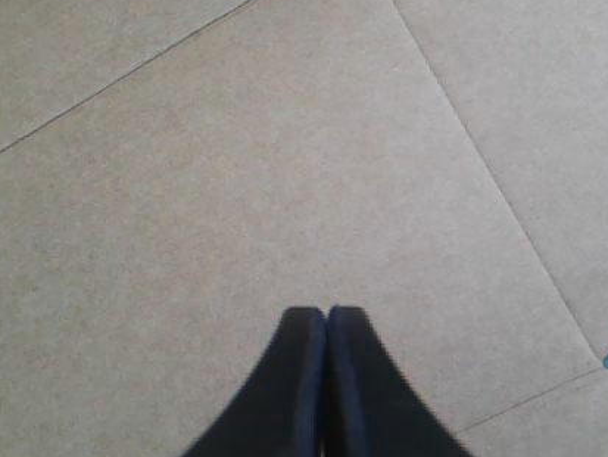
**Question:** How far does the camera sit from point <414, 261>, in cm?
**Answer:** 25.4

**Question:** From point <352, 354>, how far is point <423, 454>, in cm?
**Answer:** 2.4

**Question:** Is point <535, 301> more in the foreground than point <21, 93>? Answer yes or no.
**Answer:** yes

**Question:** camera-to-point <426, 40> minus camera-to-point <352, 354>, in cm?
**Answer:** 16.7

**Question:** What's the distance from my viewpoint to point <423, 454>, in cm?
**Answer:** 7.9

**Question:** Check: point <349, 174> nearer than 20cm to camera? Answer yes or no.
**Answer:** no

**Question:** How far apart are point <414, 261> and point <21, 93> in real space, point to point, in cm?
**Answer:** 19.4

